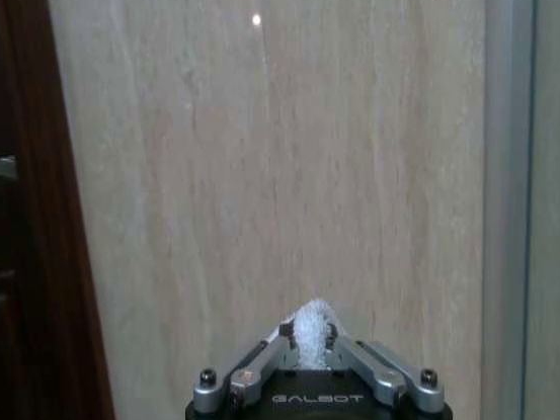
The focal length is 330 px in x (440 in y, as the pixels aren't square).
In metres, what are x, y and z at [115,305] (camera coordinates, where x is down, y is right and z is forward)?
(0.093, -0.213, 0.428)

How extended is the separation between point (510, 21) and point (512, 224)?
0.569ft

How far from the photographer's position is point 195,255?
0.420m

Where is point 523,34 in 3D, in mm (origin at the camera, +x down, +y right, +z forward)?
(-146, 270, 357)

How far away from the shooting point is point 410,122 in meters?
0.402

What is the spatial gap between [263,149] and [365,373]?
0.293 metres

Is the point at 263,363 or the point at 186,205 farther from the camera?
the point at 186,205

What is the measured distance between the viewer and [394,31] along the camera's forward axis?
39.1cm

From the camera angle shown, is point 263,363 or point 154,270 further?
point 154,270

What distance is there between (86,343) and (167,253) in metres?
0.131

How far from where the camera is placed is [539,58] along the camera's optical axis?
1.205 feet

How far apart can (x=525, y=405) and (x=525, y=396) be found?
1.1 cm

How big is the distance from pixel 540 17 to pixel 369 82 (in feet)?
0.627

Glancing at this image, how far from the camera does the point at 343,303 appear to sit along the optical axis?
427 millimetres

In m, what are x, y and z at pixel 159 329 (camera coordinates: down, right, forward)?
(0.118, -0.158, 0.431)

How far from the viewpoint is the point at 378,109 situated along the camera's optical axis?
0.401 metres

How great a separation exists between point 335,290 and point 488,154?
23.0 cm

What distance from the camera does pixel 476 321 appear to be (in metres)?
0.429

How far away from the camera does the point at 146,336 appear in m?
0.432

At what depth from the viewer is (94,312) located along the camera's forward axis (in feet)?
1.379
